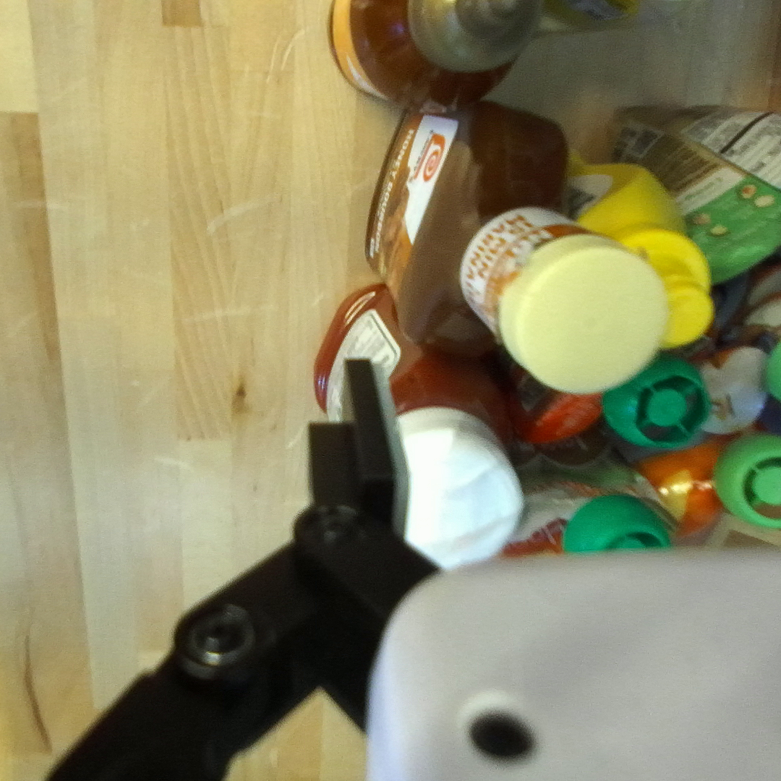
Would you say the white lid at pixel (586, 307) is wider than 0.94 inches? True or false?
true

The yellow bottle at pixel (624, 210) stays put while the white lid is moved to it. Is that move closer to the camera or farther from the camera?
farther

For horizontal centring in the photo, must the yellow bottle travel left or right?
left

